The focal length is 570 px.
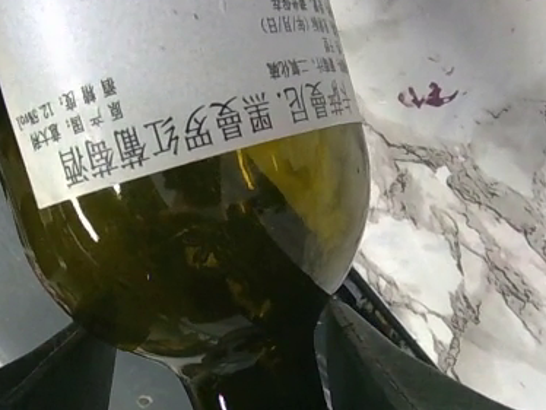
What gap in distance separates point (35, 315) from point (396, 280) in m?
0.423

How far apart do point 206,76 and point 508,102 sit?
17.0 cm

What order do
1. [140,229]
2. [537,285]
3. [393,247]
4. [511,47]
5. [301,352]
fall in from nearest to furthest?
[140,229] → [301,352] → [511,47] → [537,285] → [393,247]

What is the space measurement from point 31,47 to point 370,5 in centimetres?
18.3

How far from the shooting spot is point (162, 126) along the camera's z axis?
3.51 inches

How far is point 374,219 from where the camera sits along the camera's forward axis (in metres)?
0.282

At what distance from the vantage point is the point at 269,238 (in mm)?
97

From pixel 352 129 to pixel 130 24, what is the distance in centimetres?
4.5

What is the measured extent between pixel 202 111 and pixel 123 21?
0.059 feet

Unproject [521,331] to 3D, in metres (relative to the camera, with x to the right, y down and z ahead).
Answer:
(0.111, 0.057, 0.257)

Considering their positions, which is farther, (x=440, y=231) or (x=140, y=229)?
(x=440, y=231)

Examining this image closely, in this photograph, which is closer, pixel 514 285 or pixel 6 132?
pixel 6 132

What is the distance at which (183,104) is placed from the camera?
9.0cm

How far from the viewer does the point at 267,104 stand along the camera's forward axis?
0.313ft

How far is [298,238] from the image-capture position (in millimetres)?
100

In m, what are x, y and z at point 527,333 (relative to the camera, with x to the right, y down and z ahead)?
(0.113, 0.057, 0.256)

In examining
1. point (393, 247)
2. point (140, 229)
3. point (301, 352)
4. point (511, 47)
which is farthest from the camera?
point (393, 247)

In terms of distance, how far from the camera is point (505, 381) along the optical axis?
10.70 inches

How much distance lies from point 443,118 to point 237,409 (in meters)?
0.172

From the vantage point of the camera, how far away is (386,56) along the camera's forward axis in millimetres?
248

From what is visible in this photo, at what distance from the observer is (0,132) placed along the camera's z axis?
98 mm

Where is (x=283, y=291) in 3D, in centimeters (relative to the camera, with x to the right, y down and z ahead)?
(0.2, 1.5, 10.2)

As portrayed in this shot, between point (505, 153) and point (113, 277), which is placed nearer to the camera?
point (113, 277)
